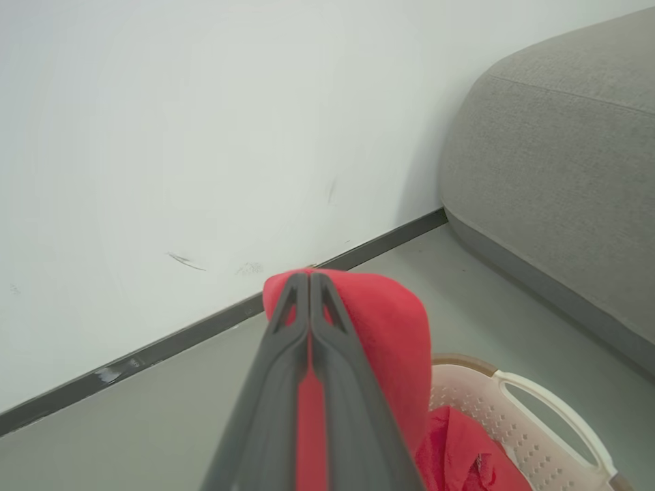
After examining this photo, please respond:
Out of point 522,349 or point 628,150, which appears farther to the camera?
point 522,349

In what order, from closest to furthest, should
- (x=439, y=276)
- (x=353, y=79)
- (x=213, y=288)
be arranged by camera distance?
1. (x=353, y=79)
2. (x=213, y=288)
3. (x=439, y=276)

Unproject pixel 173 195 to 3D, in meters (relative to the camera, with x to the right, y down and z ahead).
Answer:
(-0.196, -0.064, 0.415)

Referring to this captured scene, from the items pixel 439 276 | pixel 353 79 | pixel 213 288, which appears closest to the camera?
pixel 353 79

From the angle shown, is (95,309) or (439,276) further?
(439,276)

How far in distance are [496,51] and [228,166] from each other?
0.456 meters

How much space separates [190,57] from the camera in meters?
0.342

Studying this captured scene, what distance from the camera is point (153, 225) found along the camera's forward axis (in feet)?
1.395

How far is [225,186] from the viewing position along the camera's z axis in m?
0.441

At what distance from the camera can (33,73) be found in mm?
289

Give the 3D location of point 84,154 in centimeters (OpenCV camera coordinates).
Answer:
(-26.5, -9.9, 34.4)

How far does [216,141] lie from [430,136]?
0.351 metres

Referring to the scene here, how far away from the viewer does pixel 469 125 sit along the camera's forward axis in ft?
1.537

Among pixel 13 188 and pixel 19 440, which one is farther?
pixel 19 440

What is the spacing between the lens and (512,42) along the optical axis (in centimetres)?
52.4

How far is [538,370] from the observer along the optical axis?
1.532 feet

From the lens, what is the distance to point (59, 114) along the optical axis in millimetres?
316

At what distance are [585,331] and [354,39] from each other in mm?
525

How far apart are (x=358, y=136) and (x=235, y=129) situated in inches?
7.26

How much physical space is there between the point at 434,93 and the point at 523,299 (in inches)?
14.13

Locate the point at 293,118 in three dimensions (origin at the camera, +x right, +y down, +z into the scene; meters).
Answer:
(-0.045, -0.167, 0.433)

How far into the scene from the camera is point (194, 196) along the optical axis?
0.429 m

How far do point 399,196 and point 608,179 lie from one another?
1.016 ft
